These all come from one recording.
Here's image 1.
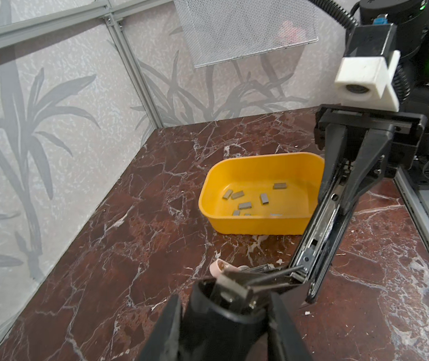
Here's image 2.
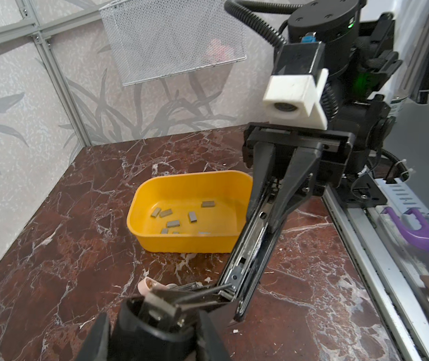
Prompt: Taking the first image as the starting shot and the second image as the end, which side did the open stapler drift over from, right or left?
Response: right

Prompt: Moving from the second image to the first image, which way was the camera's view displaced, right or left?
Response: left

